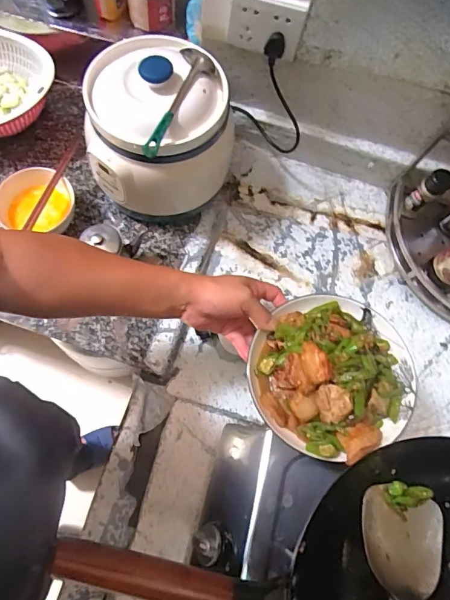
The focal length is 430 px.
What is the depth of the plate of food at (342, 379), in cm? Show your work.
Edges: (247, 379), (416, 379)
Physical size ≈ 18.6 cm
Apparent size = 416 - 247 = 169 px
Depth = focal length · physical size / apparent size = 430 · 18.6 / 169 = 47.3 cm
